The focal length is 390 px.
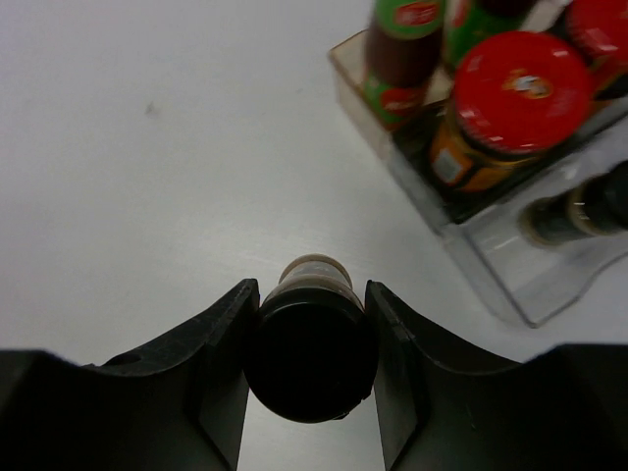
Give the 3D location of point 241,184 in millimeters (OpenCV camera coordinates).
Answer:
(-61, -43, 343)

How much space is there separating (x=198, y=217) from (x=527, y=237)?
0.276m

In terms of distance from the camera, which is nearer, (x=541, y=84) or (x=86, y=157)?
(x=541, y=84)

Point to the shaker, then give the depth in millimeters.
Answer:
(312, 343), 111 millimeters

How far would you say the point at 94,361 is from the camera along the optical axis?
1.069ft

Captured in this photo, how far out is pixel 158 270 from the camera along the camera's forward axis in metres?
0.336

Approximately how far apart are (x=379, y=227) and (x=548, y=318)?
15.0 centimetres

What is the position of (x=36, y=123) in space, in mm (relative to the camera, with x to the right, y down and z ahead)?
(-268, -109, 374)

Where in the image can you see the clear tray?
[510, 280]

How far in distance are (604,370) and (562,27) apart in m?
0.241

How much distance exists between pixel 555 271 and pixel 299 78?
273 mm

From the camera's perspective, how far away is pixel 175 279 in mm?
333

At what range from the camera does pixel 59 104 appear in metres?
0.376

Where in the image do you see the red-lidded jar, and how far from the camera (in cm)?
(515,83), 19.2 cm

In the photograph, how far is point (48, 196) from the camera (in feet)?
1.176

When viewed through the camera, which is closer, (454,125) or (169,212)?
(454,125)

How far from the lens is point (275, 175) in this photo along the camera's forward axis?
34.1 cm

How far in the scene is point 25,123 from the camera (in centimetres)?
37.6

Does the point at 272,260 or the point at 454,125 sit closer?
the point at 454,125

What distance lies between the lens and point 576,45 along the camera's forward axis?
201 mm
